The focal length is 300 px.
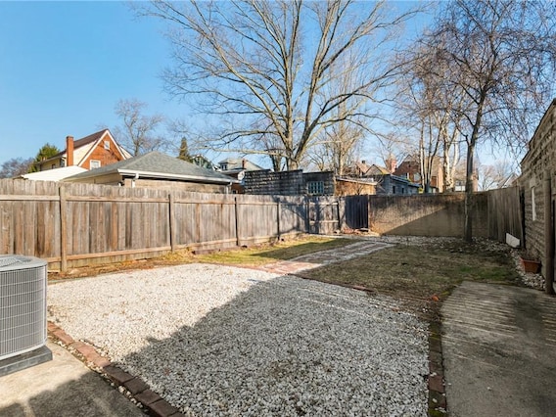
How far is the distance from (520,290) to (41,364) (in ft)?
20.5

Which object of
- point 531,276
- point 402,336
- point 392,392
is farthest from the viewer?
point 531,276

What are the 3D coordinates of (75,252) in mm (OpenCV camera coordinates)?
(-4286, 924, 6501)

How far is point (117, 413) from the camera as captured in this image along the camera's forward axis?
77.3 inches

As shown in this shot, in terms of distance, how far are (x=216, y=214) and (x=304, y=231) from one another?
18.2ft

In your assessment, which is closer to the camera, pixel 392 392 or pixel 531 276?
pixel 392 392

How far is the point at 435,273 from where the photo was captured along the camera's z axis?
635 cm

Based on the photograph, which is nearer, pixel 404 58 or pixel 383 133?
pixel 404 58

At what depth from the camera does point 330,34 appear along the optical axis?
17.3m

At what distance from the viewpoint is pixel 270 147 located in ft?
81.6

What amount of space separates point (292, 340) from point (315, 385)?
789mm

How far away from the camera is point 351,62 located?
1858 cm

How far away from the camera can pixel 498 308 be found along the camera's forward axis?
3944mm

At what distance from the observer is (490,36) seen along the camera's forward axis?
8432mm

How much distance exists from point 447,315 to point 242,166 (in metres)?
32.1

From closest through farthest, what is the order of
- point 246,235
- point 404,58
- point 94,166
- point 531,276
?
point 531,276
point 246,235
point 404,58
point 94,166

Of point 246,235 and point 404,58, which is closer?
point 246,235

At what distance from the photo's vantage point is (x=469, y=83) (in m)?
9.32

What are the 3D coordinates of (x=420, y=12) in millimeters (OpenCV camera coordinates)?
(7082, -9760, 15028)

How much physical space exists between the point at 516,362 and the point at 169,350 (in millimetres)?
3024

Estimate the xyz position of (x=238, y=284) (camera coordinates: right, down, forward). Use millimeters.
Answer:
(-685, 1311, 5263)

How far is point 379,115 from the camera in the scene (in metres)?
16.8

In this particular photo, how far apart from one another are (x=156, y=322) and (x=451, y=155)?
28.3 meters
